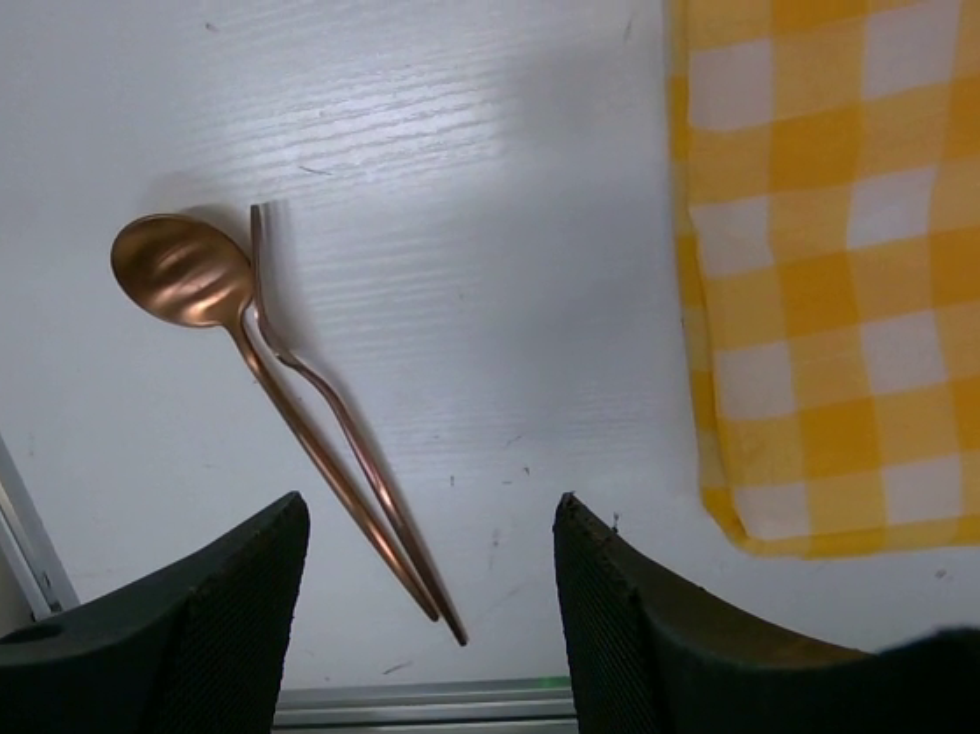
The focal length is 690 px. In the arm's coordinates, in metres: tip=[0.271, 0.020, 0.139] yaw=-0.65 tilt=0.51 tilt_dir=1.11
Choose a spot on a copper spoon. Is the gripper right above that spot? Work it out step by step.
Copper spoon: pixel (176, 263)
Where the gripper would land: (476, 346)
Error right in the picture: about -0.107 m
Error up in the picture: about 0.033 m
Picture right, in the arm's axes = (cos(yaw), sin(yaw)) = (cos(-0.65), sin(-0.65)) = (0.796, -0.605)
Picture up, in the arm's axes = (-sin(yaw), cos(yaw)) = (0.605, 0.796)
Move = error right * picture right + error up * picture up = -0.107 * (0.796, -0.605) + 0.033 * (0.605, 0.796) = (-0.065, 0.091) m
New position = tip + move = (0.271, 0.020) + (-0.065, 0.091) = (0.206, 0.111) m
Length of the move = sqrt((-0.065)^2 + 0.091^2) = 0.112 m
Lined up (within 0.02 m)? 0.112 >= 0.02, so no
